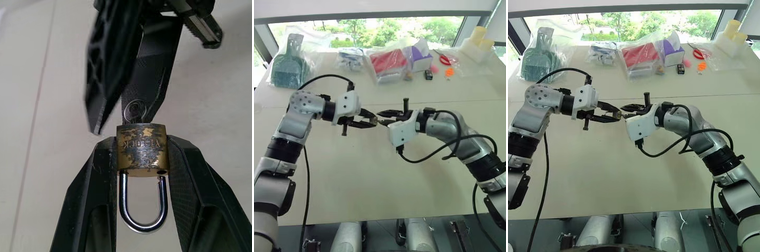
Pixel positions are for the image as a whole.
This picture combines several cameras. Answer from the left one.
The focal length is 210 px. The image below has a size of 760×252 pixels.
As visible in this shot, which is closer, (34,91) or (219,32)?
(219,32)

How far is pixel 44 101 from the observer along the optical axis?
293 mm

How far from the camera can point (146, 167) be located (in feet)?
0.290

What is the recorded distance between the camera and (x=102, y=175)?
0.222ft

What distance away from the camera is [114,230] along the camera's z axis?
0.213 ft

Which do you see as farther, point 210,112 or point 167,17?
point 210,112

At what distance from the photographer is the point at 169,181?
0.303 ft

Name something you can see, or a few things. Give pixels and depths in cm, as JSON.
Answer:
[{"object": "padlock", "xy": [141, 148], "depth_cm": 9.1}, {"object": "key", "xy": [134, 110], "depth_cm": 11.1}]

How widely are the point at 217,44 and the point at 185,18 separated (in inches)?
1.31

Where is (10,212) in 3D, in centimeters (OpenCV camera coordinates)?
(-12.3, 9.2, 21.4)

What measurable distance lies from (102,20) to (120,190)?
0.083 meters

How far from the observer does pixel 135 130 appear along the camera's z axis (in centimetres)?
9.5

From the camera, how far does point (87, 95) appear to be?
10.3cm

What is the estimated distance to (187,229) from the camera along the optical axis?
0.067 m

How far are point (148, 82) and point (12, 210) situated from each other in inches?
7.94

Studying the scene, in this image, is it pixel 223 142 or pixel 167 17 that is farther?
pixel 223 142

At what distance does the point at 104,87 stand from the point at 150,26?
52 mm

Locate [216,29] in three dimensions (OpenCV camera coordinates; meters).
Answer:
(0.053, -0.057, 0.121)
